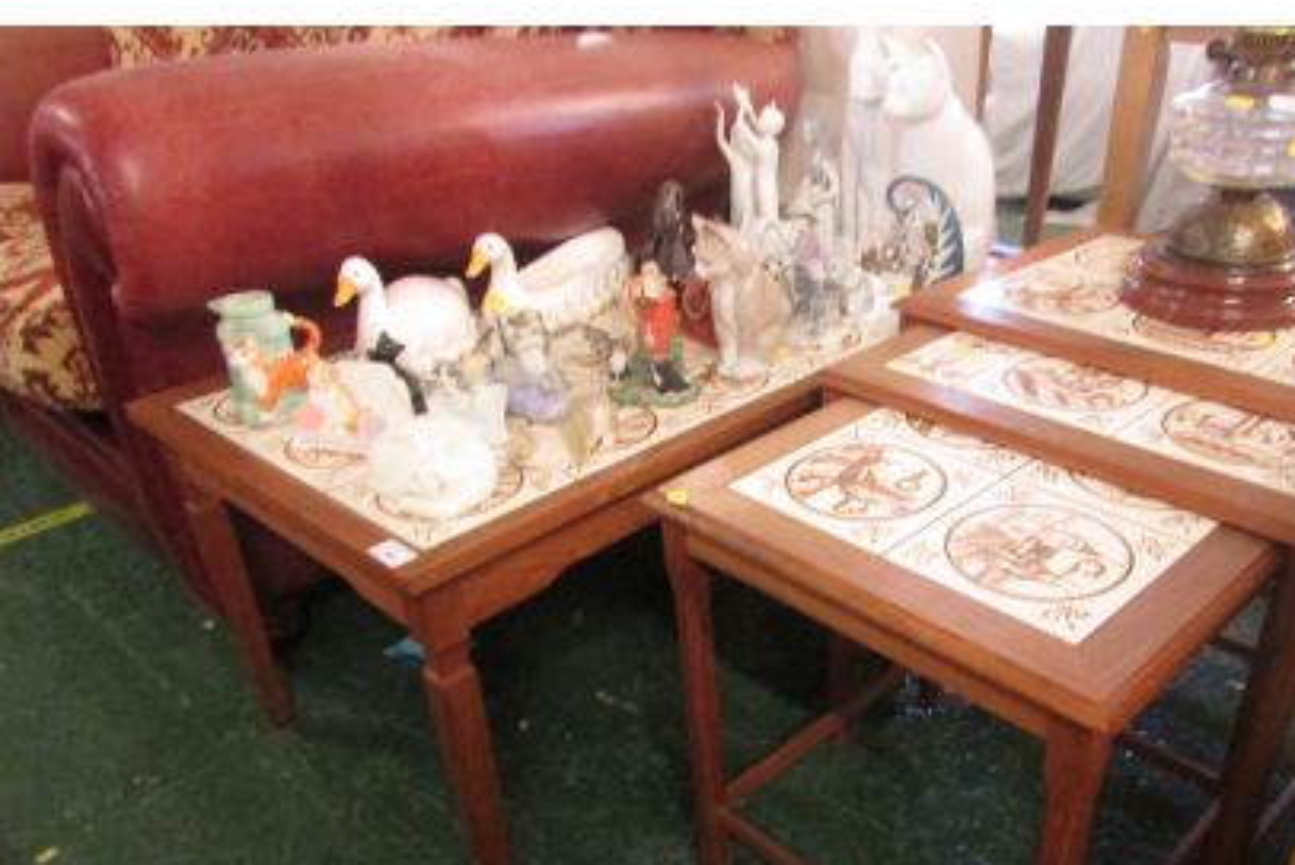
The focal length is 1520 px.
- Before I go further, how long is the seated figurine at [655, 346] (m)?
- 0.137 m
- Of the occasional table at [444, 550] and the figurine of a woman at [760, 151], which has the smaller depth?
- the occasional table
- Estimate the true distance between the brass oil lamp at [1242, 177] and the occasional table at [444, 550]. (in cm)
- 82.2 cm
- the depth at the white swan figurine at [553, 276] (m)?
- 1.599 m
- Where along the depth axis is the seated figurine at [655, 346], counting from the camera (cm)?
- 148.4 cm
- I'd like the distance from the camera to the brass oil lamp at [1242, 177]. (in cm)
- 143.4 cm
